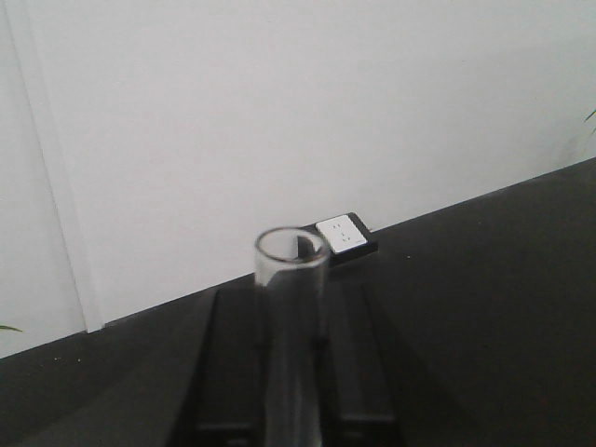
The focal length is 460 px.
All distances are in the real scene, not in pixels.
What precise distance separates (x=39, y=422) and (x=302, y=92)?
0.68m

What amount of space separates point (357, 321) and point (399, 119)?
100.7 centimetres

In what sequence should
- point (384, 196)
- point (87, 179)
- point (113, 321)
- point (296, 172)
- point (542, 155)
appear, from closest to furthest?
1. point (87, 179)
2. point (113, 321)
3. point (296, 172)
4. point (384, 196)
5. point (542, 155)

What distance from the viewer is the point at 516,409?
0.56 metres

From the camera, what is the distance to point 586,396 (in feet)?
1.85

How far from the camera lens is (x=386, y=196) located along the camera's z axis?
1093mm

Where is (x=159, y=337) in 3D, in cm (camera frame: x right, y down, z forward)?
(-20.7, 21.9, 74.8)

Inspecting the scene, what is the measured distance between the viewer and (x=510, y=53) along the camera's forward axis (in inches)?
47.09

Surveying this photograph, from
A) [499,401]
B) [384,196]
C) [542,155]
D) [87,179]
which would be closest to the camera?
[499,401]

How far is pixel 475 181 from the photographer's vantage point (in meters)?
1.25

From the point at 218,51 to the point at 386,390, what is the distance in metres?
0.79

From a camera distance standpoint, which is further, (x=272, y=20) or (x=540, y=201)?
(x=540, y=201)

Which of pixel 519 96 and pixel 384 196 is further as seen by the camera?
pixel 519 96

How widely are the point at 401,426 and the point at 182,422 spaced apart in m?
0.04

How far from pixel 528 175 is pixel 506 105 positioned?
25.8 cm

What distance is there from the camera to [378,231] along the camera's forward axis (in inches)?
42.95

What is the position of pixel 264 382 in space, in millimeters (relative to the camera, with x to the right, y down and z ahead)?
(-5, 35, 91)

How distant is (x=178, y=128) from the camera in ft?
2.60

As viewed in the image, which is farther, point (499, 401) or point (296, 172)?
point (296, 172)

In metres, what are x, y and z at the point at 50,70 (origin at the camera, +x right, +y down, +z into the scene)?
(-0.344, -0.193, 0.673)

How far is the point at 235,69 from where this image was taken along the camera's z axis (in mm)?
824

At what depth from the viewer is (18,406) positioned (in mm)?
623

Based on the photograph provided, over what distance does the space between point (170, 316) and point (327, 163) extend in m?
0.44
